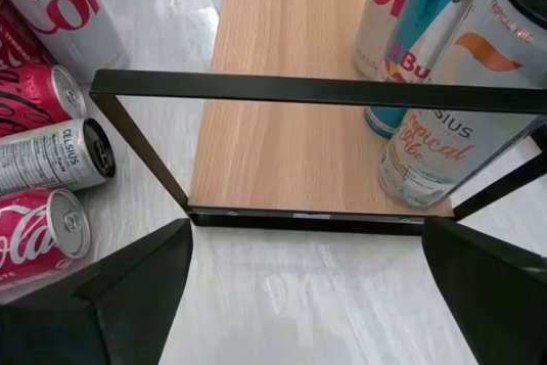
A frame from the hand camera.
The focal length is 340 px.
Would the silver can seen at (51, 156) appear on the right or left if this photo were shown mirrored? right
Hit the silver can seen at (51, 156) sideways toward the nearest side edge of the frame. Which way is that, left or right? left
